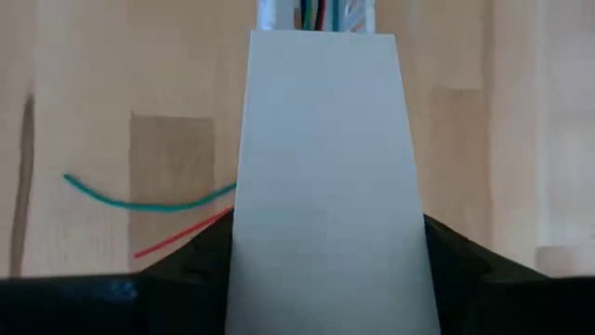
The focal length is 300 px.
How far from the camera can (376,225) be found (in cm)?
7.6

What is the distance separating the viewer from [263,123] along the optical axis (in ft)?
0.276

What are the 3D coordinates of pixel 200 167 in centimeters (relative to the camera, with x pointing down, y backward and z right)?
(0.0, -15.9, -5.0)

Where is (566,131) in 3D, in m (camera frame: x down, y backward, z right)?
(-0.025, -0.208, 0.188)

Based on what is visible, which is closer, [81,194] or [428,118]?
[81,194]

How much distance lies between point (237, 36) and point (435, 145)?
0.135m

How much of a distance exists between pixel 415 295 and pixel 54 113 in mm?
172

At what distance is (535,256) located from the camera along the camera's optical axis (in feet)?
0.648

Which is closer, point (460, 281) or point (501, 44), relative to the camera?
point (460, 281)

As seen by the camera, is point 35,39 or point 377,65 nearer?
point 377,65

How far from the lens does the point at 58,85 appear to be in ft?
0.477

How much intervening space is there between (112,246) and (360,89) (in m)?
0.139

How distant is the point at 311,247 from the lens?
2.82 inches

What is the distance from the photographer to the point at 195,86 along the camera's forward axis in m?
0.160

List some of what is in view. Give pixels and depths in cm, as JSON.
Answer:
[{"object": "flat white cover strip", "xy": [325, 186], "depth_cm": 7.7}]

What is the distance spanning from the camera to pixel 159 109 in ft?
0.509

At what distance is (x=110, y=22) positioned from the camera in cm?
15.1

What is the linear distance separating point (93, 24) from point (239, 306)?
0.158 m
